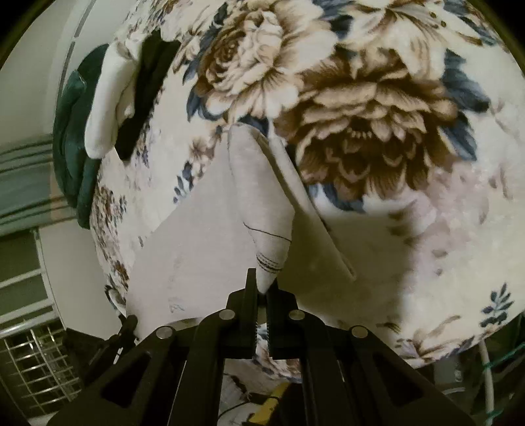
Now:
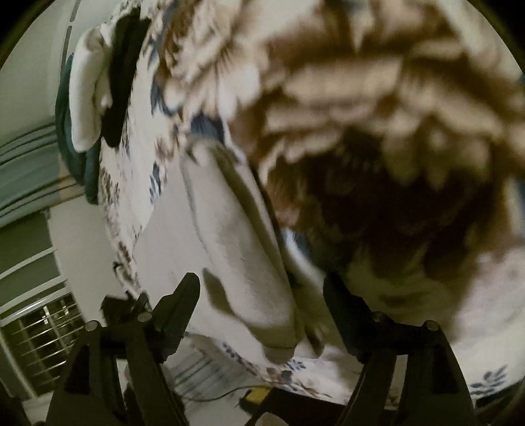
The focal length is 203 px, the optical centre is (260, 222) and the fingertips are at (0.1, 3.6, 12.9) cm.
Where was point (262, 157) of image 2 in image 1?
[299, 140]
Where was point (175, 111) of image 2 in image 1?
[219, 115]
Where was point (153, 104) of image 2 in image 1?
[191, 112]
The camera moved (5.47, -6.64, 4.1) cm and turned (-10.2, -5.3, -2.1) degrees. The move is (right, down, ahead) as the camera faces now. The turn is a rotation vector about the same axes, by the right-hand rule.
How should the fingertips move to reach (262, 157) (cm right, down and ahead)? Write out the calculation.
Same point in image 1: (299, 140)
Lens distortion: too large to triangulate
Depth by eye ≈ 11.2 cm
Right of the camera = (x - centre x) * depth / focal length = (262 - 260) * 11.2 / 203 = 0.1 cm
Down from the camera = (y - centre y) * depth / focal length = (157 - 222) * 11.2 / 203 = -3.6 cm
From the fingertips = (right, down, depth) - fingertips = (0.1, -3.6, 11.2) - (0.1, 3.6, 12.9) = (0.0, -7.2, -1.7) cm
Between the fingers? no
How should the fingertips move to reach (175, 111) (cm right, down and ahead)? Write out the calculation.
Same point in image 1: (219, 115)
Lens distortion: too large to triangulate
Depth by eye ≈ 16.2 cm
Right of the camera ≈ -8.2 cm
Down from the camera ≈ -10.7 cm
From the fingertips = (right, down, depth) - fingertips = (-8.2, -10.7, 16.2) - (0.1, 3.6, 12.9) = (-8.3, -14.3, 3.3) cm
Between the fingers? no
